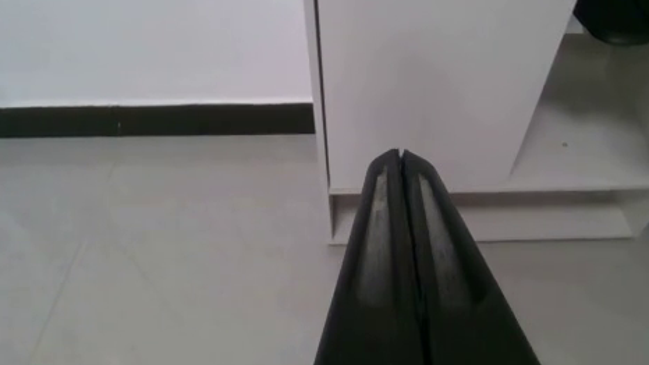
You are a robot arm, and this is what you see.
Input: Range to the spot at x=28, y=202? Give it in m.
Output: 0.663 m
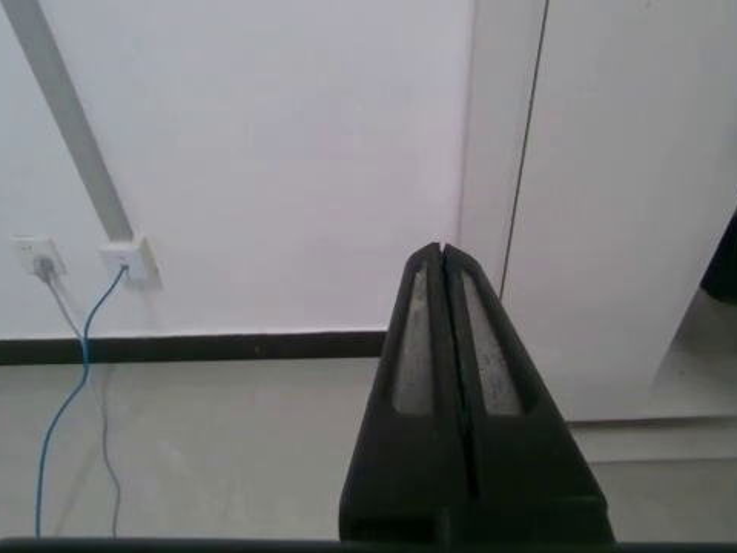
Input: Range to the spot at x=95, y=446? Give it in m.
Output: 0.750 m
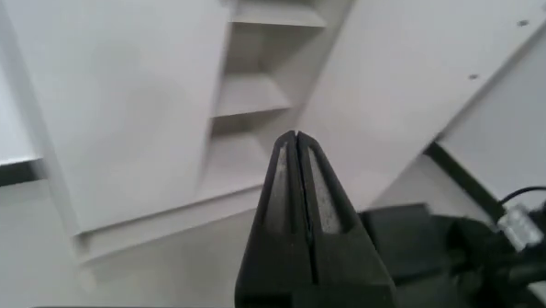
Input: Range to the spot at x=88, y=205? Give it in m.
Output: 0.340 m
